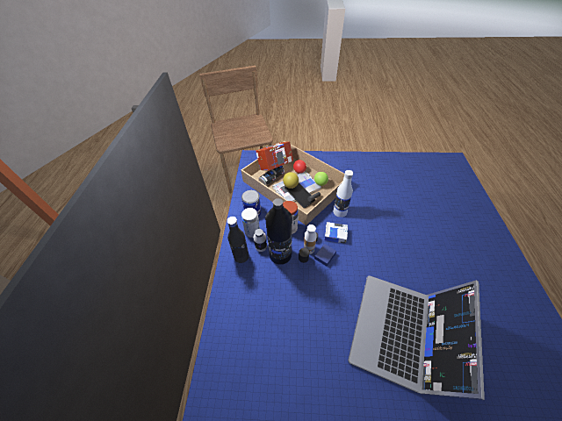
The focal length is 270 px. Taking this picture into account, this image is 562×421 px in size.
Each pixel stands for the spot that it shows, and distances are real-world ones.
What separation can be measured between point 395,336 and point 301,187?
0.690 meters

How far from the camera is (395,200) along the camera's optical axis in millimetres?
1225

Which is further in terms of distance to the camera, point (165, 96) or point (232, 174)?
point (232, 174)

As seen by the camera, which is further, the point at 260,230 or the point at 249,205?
the point at 249,205

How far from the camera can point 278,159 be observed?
4.120 ft

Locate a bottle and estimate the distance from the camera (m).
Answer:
[237,241], 0.931 m

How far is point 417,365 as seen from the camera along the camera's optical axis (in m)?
0.797

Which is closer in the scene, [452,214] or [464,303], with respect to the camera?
[464,303]

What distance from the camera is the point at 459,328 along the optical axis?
74.7 cm

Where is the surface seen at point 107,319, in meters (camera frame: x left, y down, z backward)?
(0.536, 0.338, -0.837)

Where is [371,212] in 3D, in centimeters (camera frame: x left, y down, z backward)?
(-39.3, 1.0, -118.3)

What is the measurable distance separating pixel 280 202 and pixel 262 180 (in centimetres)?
45.9

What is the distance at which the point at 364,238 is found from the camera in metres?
1.100

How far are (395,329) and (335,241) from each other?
1.209 feet

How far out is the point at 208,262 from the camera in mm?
1825

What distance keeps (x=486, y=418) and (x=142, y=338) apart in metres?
1.127

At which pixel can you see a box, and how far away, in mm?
(336, 232), 1081 mm

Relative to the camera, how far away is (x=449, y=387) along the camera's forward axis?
68.5 cm

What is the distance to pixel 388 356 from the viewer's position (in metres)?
0.813
